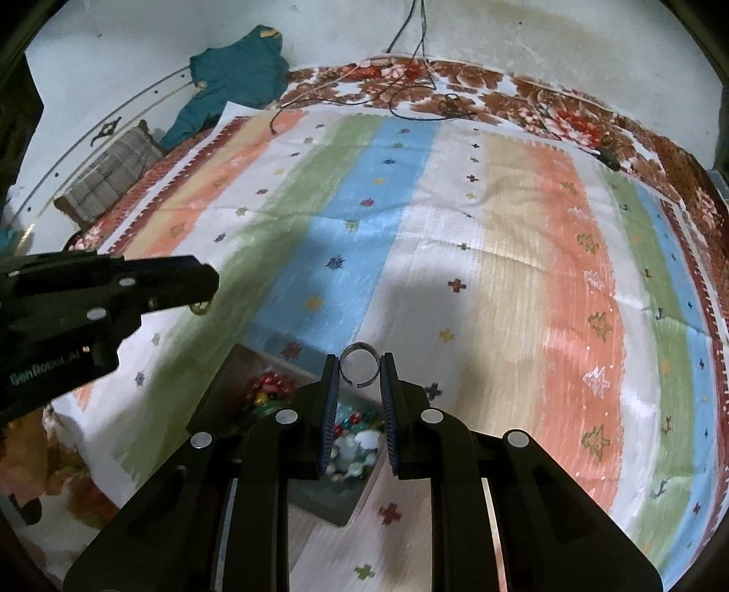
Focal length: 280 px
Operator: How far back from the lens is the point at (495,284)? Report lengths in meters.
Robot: ~0.283 m
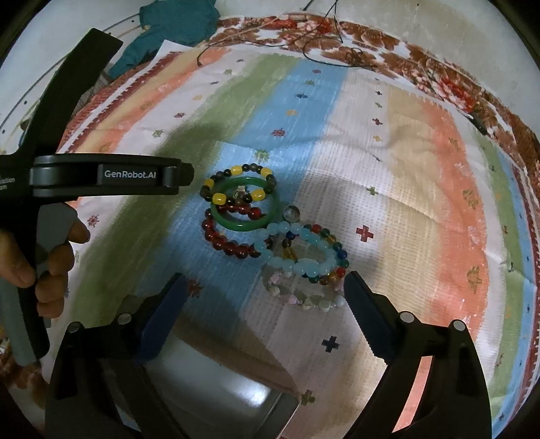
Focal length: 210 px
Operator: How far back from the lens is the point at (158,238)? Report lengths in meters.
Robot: ~0.207 m
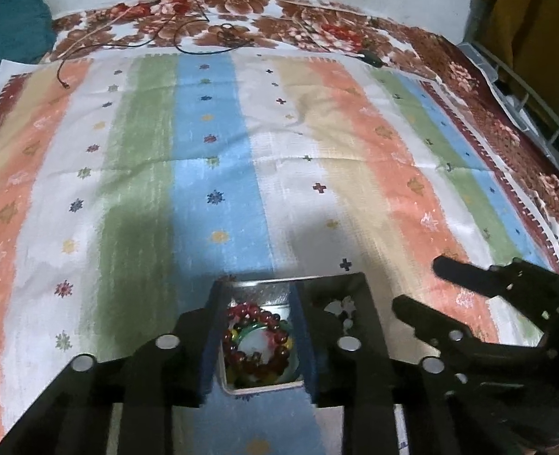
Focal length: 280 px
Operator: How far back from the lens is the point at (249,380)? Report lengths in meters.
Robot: ~0.240 m
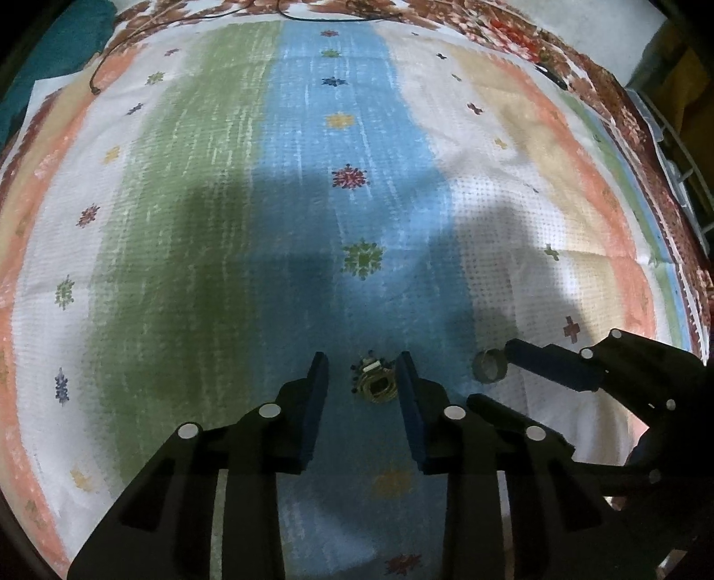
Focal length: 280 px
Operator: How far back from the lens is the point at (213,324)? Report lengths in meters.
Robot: ~0.114 m
